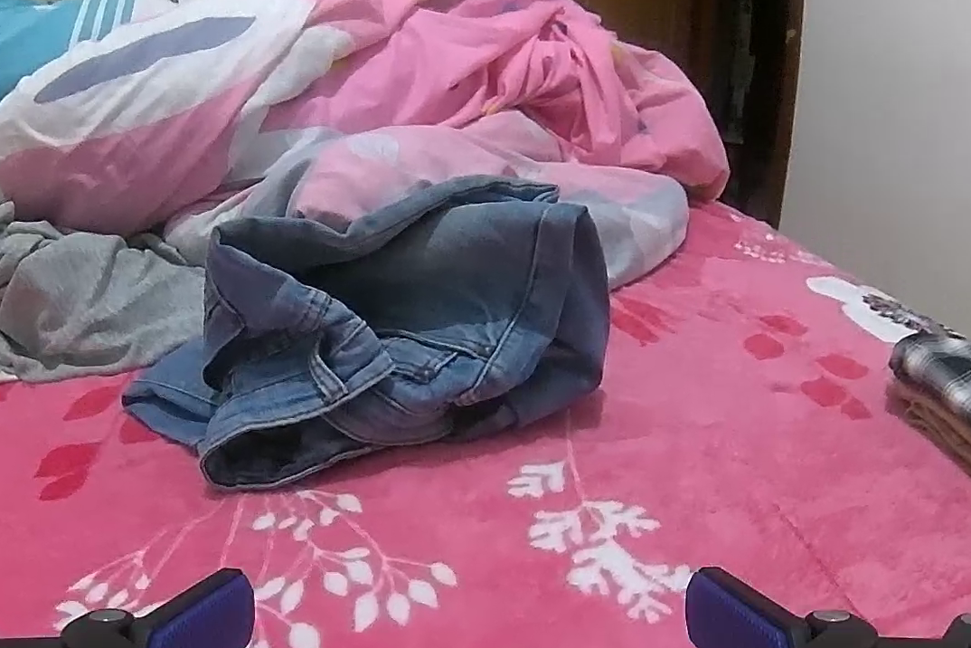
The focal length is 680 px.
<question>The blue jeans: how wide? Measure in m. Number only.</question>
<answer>0.138</answer>
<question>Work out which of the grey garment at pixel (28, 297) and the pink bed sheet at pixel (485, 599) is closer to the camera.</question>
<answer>pink bed sheet</answer>
